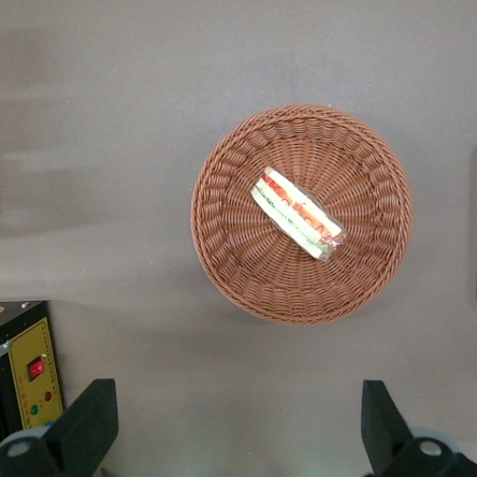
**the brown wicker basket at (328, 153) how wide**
Around 28.7 centimeters

